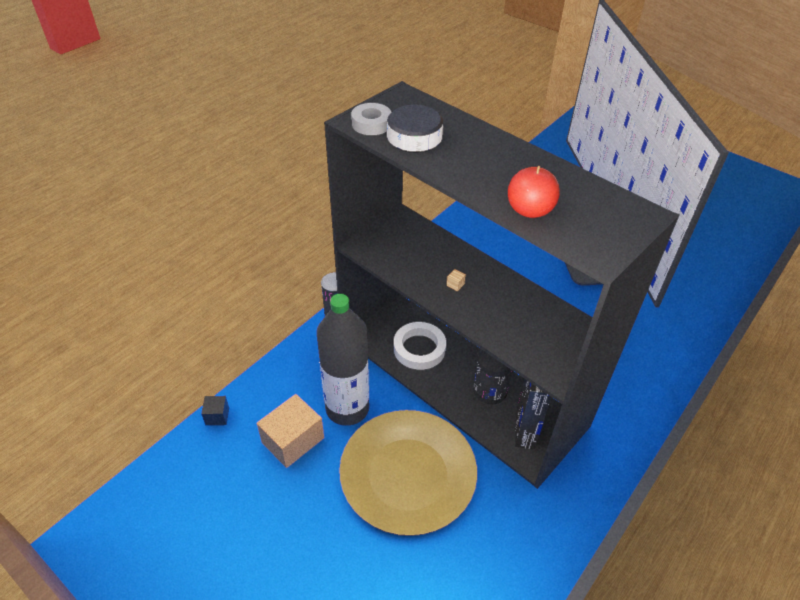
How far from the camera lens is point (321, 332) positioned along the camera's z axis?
1122 mm

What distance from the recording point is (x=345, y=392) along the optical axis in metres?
1.20

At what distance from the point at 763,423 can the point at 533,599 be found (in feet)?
4.29

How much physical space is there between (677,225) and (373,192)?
571 millimetres

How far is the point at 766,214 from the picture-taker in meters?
1.75

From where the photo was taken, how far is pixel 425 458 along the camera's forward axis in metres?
1.23

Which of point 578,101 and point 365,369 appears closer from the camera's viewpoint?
point 365,369

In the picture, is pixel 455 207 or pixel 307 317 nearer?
pixel 455 207

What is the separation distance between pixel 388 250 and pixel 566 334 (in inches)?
14.19

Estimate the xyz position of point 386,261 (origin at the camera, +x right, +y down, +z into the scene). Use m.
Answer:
(-0.025, -0.071, 1.210)

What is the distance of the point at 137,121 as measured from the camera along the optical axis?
3.10 m

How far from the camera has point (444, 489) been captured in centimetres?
119.0

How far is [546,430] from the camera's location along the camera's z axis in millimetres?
1274

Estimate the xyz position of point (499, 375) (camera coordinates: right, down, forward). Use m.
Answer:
(0.188, 0.143, 1.243)

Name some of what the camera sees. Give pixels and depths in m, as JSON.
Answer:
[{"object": "box", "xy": [290, 430], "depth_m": 1.193}, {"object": "monitor", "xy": [642, 137], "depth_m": 1.332}]

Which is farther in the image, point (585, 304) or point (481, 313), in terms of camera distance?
point (585, 304)

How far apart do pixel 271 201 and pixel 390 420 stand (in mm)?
1654

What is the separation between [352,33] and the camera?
12.345 feet
